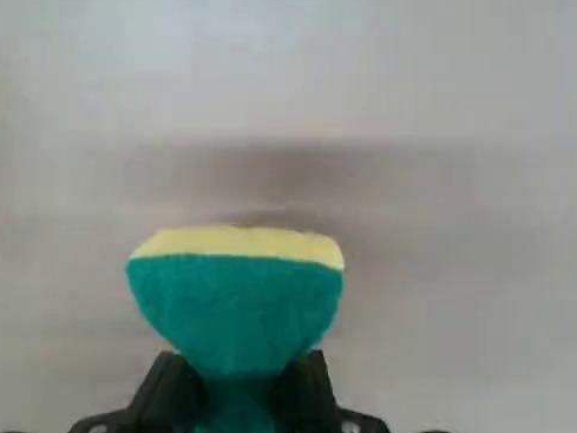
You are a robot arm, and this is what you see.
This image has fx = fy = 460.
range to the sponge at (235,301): 12.7 cm.
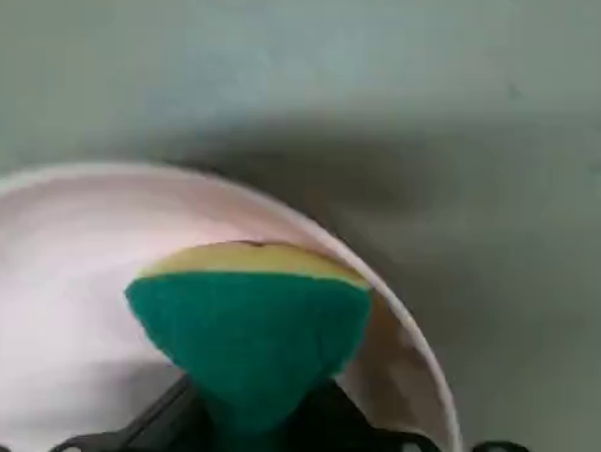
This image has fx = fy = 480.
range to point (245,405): 12.2 cm.
